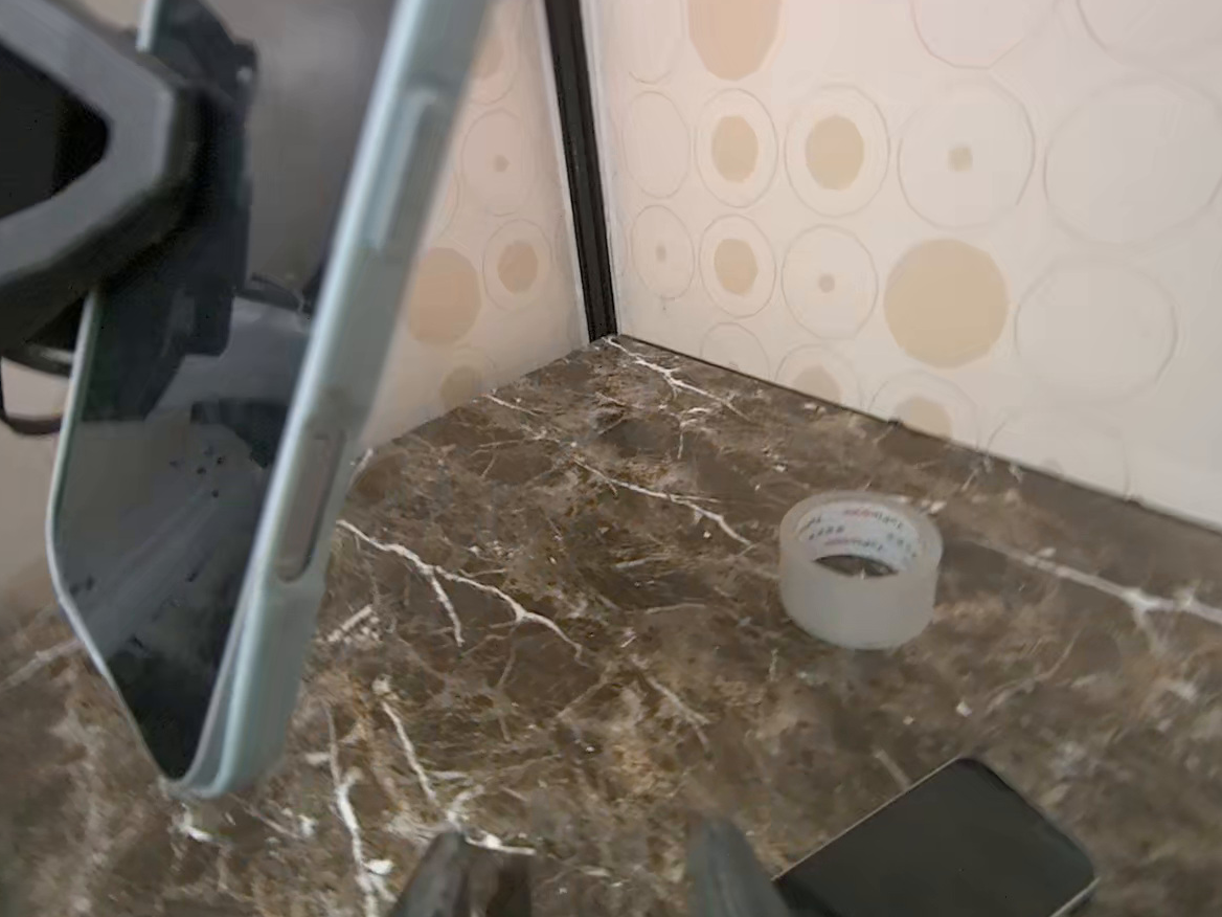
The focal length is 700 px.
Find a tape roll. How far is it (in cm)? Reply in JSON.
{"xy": [862, 545], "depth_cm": 49.7}
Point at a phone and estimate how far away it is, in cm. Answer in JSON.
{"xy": [953, 872], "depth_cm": 31.5}
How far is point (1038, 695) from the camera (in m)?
0.393
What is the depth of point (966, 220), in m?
0.568
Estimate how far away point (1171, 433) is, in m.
0.514
